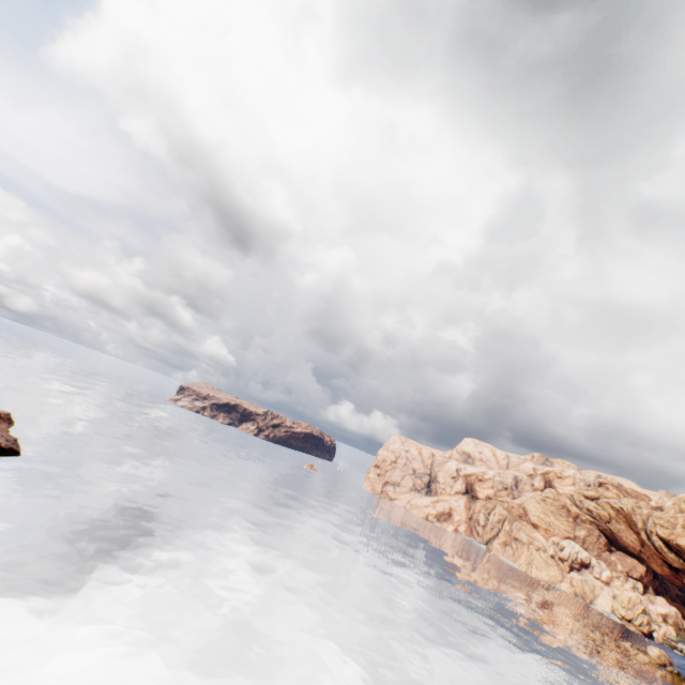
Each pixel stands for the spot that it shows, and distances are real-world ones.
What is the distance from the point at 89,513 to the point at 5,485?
10.8m

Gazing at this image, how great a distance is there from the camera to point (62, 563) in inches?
1339

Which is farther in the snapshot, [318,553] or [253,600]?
[318,553]

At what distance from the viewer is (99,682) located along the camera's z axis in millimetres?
23922

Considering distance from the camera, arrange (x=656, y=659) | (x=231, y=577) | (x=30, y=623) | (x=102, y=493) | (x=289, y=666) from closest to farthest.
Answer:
(x=30, y=623) < (x=289, y=666) < (x=231, y=577) < (x=102, y=493) < (x=656, y=659)

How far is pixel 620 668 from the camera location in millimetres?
61969

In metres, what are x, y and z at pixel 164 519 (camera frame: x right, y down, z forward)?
(-26.67, 26.51, 51.25)

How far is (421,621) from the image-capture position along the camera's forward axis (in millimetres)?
50688

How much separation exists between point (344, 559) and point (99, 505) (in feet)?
135

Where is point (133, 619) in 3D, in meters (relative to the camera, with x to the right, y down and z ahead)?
(-18.64, 24.65, 30.52)

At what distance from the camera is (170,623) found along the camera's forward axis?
31.7m

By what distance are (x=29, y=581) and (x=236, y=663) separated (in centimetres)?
1958

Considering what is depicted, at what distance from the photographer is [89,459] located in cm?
6288

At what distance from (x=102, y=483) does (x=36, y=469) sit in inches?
350

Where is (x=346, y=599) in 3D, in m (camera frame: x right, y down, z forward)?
(0.53, 36.43, 48.47)

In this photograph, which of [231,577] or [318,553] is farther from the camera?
[318,553]

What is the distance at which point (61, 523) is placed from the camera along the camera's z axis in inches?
1590

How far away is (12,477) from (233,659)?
39.7 m

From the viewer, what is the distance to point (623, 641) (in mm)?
76625

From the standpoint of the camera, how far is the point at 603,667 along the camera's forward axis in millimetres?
59625

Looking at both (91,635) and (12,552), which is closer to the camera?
(91,635)

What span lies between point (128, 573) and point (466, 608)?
2242 inches

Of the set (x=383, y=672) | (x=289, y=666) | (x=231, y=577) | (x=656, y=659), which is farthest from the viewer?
(x=656, y=659)
